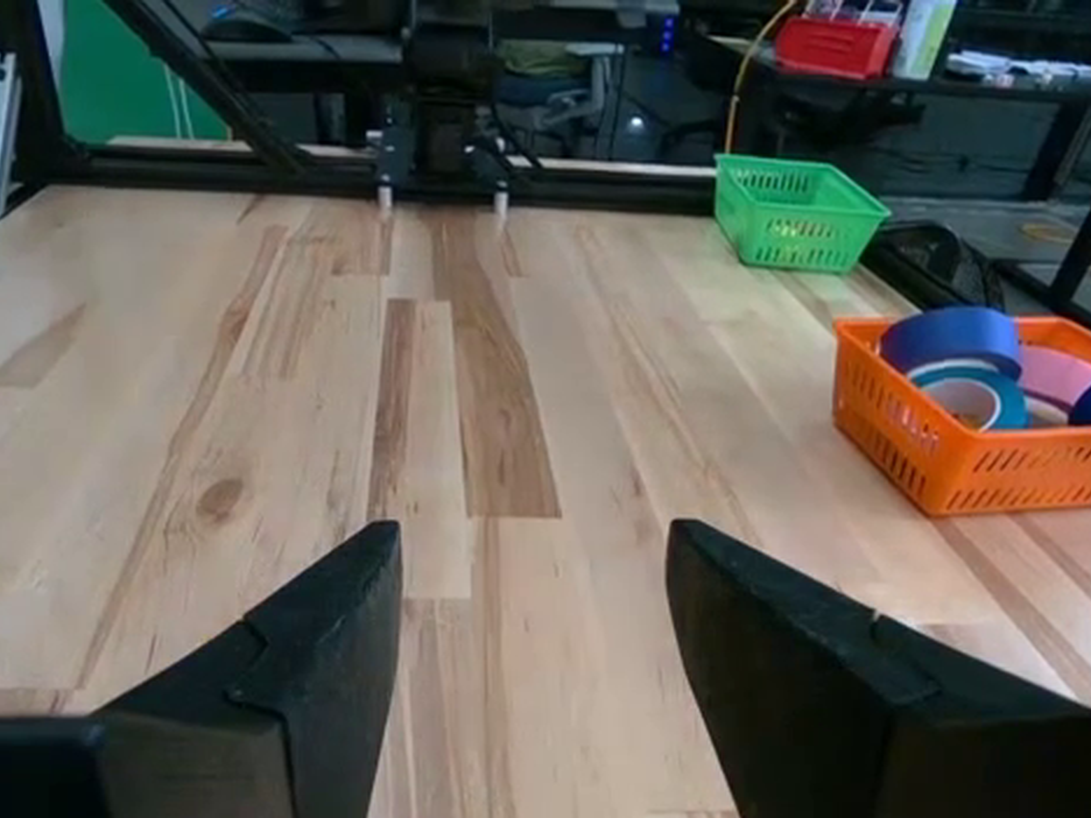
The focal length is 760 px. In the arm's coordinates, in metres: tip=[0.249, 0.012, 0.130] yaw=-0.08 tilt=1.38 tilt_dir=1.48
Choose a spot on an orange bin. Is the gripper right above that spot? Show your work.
Orange bin: at (963, 469)
Spot straight below the gripper: below the picture
Error right in the picture ≈ 0.212 m
Error up in the picture ≈ 0.191 m
Picture right, in the arm's axes = (cos(yaw), sin(yaw)) = (cos(-0.08), sin(-0.08)) = (0.997, -0.080)
Picture up, in the arm's axes = (-sin(yaw), cos(yaw)) = (0.080, 0.997)
Move = error right · picture right + error up · picture up = 0.212 · (0.997, -0.080) + 0.191 · (0.080, 0.997) = (0.227, 0.173) m
Target = tip + move = (0.249, 0.012) + (0.227, 0.173) = (0.476, 0.185) m
Length of the move = √(0.227² + 0.173²) = 0.285 m
Lined up (within 0.02 m)? 0.285 ≥ 0.02, so no
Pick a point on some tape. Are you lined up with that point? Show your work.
Tape: at (963, 334)
Spot straight below the gripper: below the picture
Error right in the picture ≈ 0.231 m
Error up in the picture ≈ 0.250 m
Picture right, in the arm's axes = (cos(yaw), sin(yaw)) = (cos(-0.08), sin(-0.08)) = (0.997, -0.080)
Picture up, in the arm's axes = (-sin(yaw), cos(yaw)) = (0.080, 0.997)
Move = error right · picture right + error up · picture up = 0.231 · (0.997, -0.080) + 0.250 · (0.080, 0.997) = (0.250, 0.231) m
Target = tip + move = (0.249, 0.012) + (0.250, 0.231) = (0.499, 0.243) m
Length of the move = √(0.250² + 0.231²) = 0.340 m
Lined up (within 0.02 m)? 0.340 ≥ 0.02, so no
